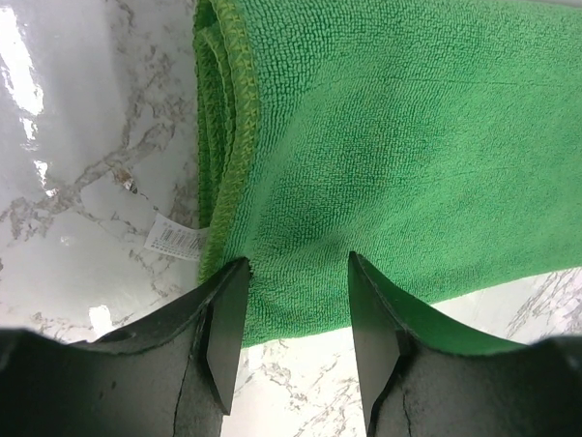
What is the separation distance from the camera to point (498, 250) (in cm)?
19.2

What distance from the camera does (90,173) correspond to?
11.6 centimetres

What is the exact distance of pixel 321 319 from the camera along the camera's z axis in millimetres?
165

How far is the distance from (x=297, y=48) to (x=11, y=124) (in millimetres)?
79

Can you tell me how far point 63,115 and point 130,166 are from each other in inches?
0.90

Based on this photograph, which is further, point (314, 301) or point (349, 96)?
point (314, 301)

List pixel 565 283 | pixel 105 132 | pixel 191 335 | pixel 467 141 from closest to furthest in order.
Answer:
pixel 191 335, pixel 105 132, pixel 467 141, pixel 565 283

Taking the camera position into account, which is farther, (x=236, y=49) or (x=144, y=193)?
(x=144, y=193)

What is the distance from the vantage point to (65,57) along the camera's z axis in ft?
0.325

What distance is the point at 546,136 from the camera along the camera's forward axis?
0.165m

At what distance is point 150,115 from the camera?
0.114 m

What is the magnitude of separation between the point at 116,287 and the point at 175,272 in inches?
0.84

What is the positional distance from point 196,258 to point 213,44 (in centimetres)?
7.9

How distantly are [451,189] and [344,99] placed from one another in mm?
71

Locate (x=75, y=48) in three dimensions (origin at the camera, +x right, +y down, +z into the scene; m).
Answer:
(-0.056, -0.044, 0.099)

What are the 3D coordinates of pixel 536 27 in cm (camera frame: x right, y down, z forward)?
(8.8, -6.9, 13.3)

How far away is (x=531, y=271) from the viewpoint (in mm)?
214

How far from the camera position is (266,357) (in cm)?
19.4

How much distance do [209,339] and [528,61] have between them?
5.73 inches

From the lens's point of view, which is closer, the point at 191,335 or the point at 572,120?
the point at 191,335

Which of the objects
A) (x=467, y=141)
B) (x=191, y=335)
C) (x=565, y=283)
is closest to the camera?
(x=191, y=335)

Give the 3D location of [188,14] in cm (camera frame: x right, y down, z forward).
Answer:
(-2.9, -5.7, 10.5)

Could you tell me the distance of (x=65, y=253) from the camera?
0.126m
